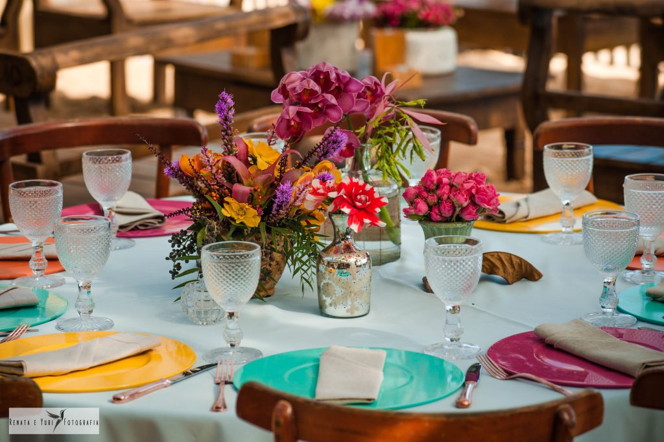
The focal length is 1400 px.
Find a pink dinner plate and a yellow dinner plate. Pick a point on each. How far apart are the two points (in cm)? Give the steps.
Pink dinner plate: pixel (147, 232), depth ≈ 236.8 cm
Yellow dinner plate: pixel (545, 221), depth ≈ 244.0 cm
Gap in the image plane ≈ 68.0 cm
Depth gap = 244.0 − 236.8 = 7.2 cm
Total distance = √(gap in the image plane² + depth gap²) = √(68.0² + 7.2²) = 68.4 cm
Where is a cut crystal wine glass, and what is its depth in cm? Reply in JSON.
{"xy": [452, 287], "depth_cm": 186.0}
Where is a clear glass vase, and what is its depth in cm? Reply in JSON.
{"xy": [388, 213], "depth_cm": 217.8}
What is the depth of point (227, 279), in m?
1.826
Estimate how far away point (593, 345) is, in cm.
186.0
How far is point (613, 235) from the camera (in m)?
1.963
